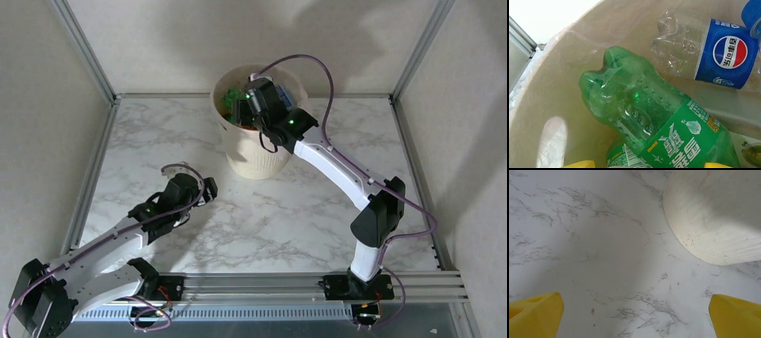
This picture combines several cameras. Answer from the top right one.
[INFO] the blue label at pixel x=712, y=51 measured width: 4.2 centimeters.
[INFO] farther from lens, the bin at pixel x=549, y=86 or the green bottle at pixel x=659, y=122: The bin.
